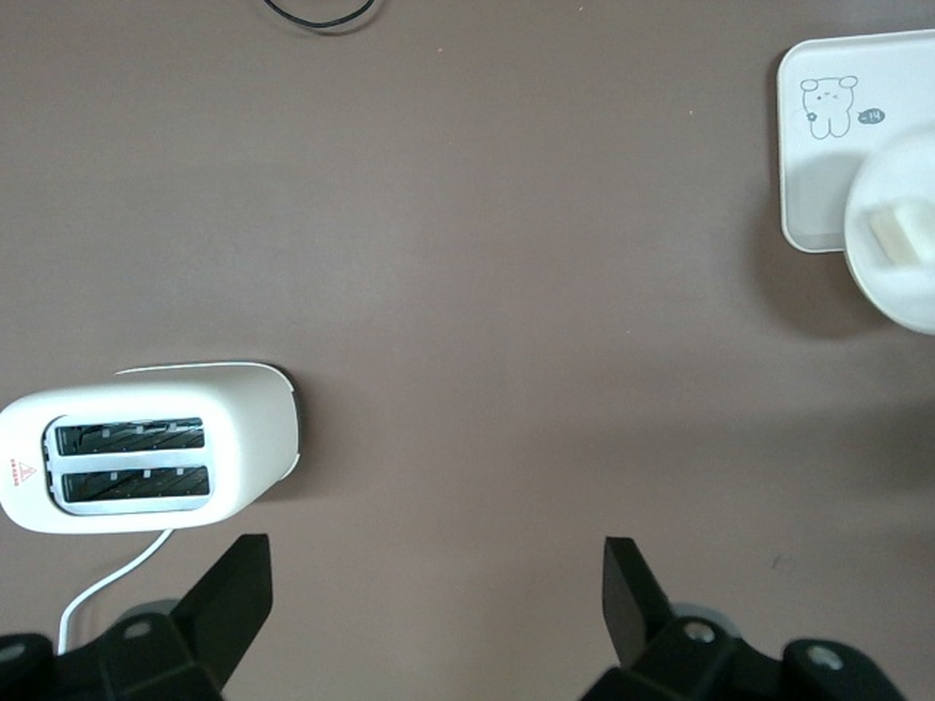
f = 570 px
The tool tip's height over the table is 18 in.
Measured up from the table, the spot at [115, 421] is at 6 in.
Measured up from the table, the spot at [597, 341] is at 0 in.
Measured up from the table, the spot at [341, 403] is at 0 in.
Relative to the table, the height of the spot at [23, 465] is 6 in.
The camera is 25 in above the table.
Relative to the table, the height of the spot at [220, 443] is 6 in.
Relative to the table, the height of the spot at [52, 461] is 6 in.
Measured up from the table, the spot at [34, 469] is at 6 in.
